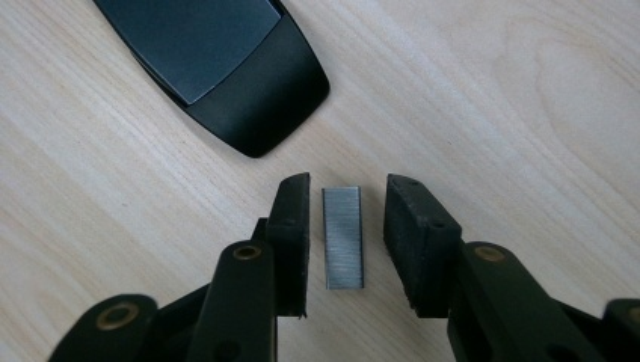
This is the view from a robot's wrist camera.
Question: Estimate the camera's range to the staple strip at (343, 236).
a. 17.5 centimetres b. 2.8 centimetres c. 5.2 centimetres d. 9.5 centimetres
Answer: d

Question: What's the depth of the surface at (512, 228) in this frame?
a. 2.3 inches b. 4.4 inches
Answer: b

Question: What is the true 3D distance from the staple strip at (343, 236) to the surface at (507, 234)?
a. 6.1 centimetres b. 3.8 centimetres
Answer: a

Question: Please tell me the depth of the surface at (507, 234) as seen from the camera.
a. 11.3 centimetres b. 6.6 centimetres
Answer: a

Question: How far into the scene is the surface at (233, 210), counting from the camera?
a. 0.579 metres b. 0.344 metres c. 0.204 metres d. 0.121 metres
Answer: d

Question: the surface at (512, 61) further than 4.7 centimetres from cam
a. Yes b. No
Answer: a

